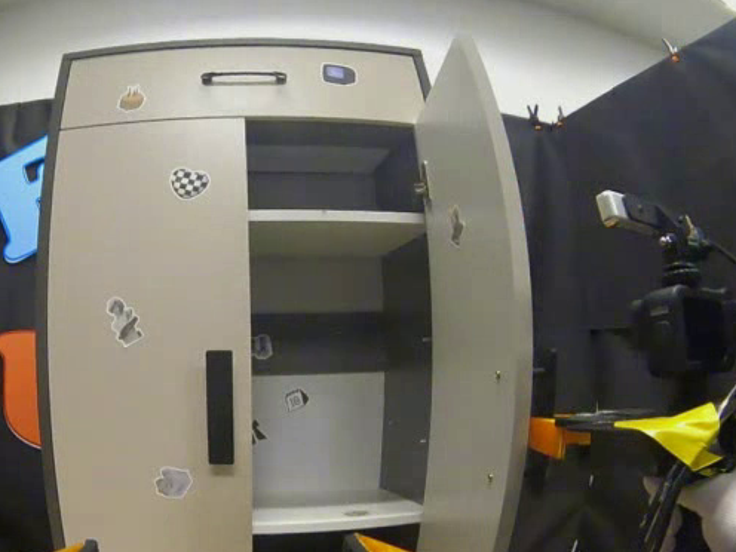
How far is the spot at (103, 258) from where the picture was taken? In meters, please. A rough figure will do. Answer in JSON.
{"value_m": 0.49}
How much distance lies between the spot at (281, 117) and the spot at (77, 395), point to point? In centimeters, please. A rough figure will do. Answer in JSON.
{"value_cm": 47}
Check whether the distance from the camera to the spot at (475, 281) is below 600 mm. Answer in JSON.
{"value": true}
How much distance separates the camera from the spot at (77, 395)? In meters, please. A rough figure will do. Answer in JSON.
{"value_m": 0.45}
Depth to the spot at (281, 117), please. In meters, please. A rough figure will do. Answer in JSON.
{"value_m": 0.59}
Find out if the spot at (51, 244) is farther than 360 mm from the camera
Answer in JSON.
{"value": true}
